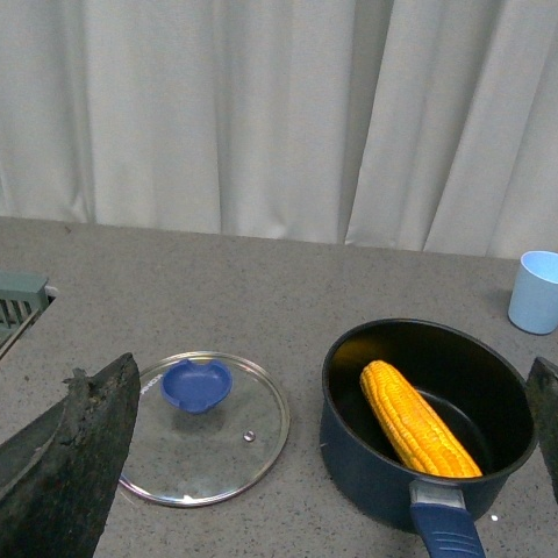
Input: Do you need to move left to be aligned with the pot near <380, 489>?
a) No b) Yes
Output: a)
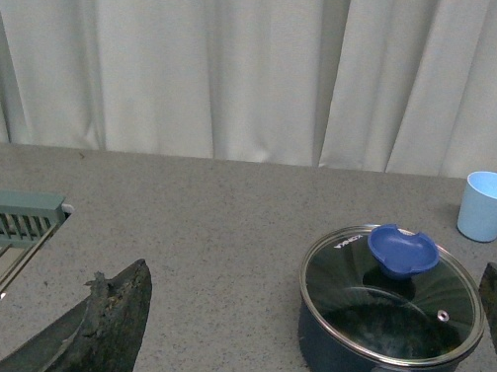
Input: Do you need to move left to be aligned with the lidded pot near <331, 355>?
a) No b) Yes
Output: a)
